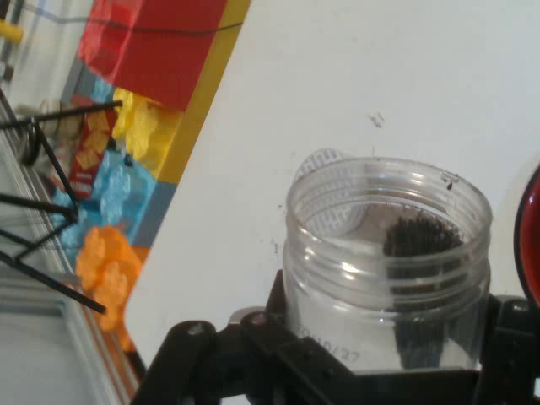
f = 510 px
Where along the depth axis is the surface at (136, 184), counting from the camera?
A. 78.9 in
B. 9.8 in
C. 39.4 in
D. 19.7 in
C
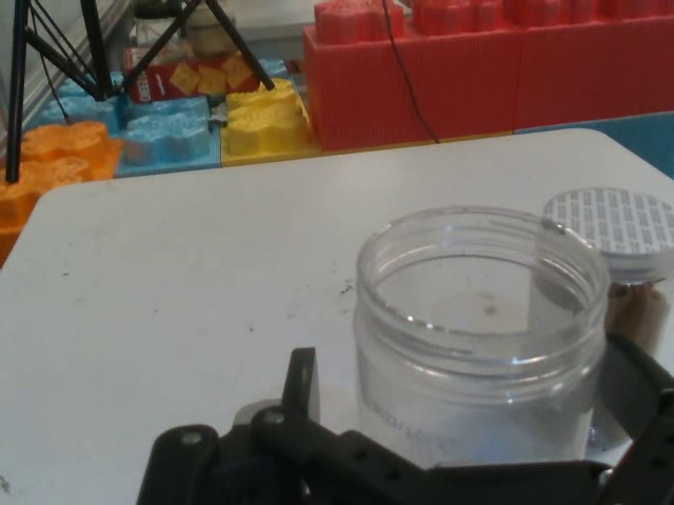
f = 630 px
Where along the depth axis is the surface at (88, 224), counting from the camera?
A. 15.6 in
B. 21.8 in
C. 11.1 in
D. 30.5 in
B
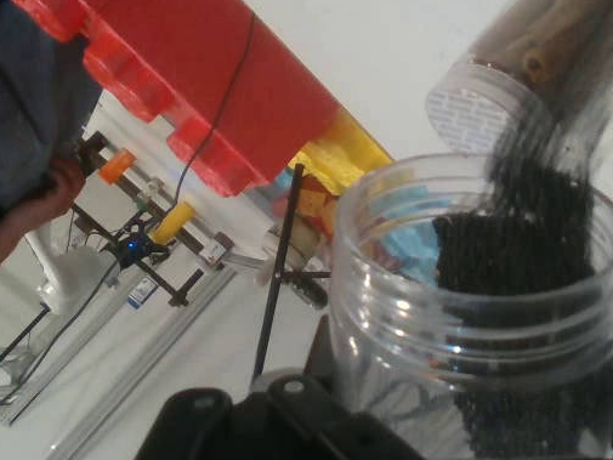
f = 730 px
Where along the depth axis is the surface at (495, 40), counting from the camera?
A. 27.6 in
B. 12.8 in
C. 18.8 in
B
